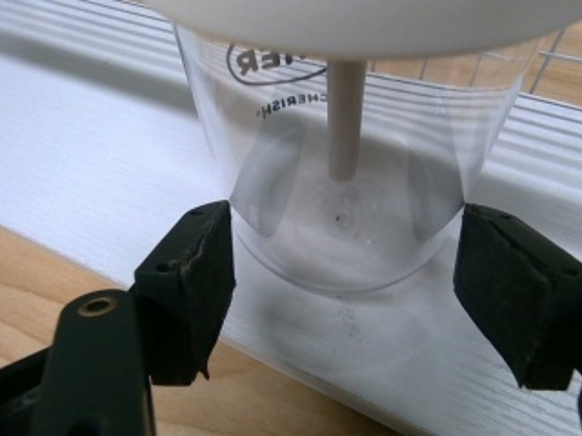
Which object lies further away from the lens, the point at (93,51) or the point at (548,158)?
the point at (93,51)

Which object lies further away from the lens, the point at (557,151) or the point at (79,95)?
the point at (79,95)

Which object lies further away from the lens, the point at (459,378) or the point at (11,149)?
the point at (11,149)

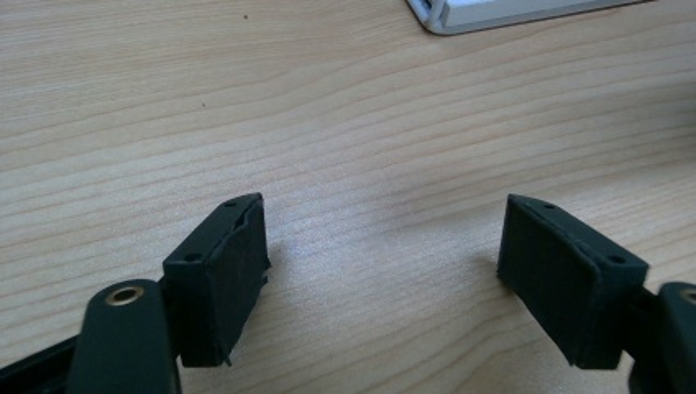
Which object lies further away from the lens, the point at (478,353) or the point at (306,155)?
the point at (306,155)

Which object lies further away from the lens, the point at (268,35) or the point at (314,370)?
the point at (268,35)

